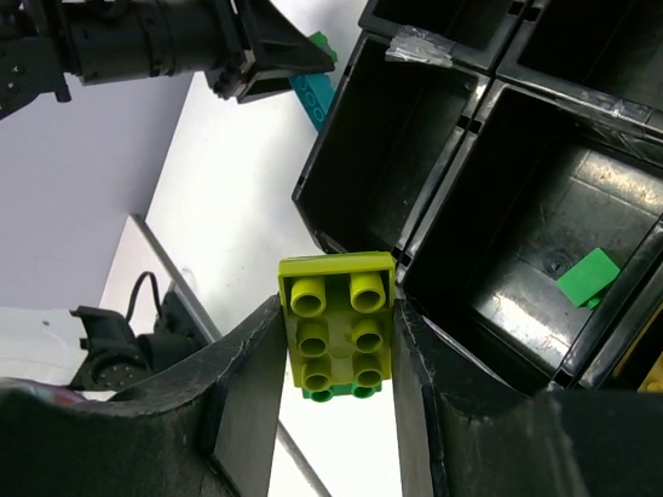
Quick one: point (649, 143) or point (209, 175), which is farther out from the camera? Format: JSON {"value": "point (209, 175)"}
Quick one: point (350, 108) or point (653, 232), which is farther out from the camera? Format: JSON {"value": "point (350, 108)"}
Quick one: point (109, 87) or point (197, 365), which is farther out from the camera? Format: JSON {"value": "point (109, 87)"}
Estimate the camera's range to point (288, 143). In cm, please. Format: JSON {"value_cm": 51}
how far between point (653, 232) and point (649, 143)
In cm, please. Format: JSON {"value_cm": 4}
